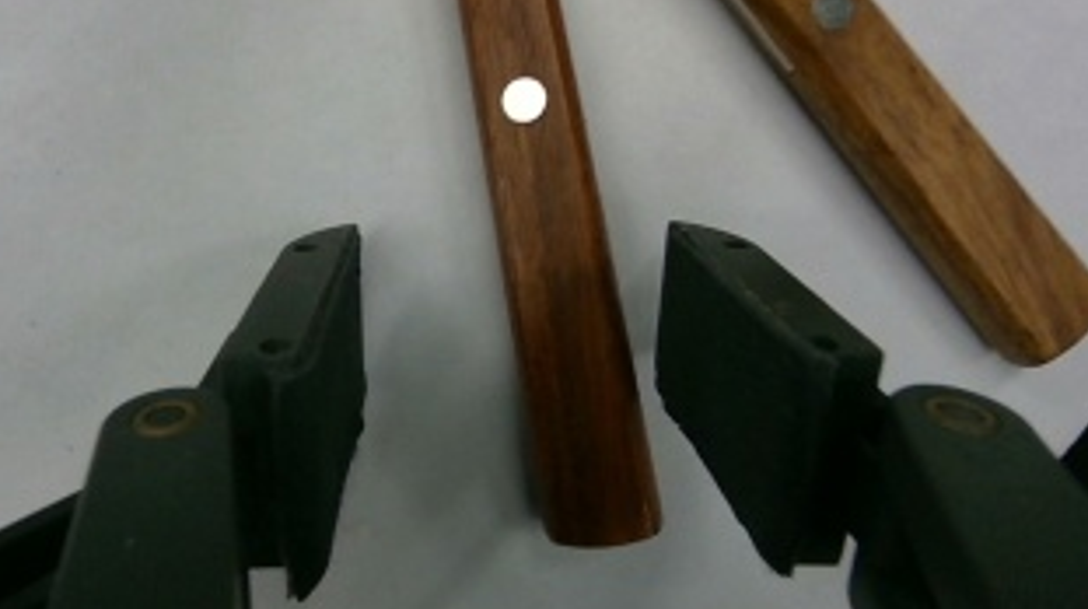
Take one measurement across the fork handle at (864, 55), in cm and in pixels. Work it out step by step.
Physical span: about 1.5 cm
Edge pixels: (807, 102), (897, 30)
Apparent span = sqrt((897 - 807)^2 + (102 - 30)^2) = 115 px
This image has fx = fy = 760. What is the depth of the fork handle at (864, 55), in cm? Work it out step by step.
Depth = focal length * physical span / apparent span = 760 * 1.5 / 115 = 9.9 cm
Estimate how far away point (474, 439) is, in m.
0.111
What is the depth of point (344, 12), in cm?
11.2
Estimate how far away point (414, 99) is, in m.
0.112
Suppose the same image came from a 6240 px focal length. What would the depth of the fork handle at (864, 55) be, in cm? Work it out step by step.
Depth = focal length * physical span / apparent span = 6240 * 1.5 / 115 = 81.4 cm
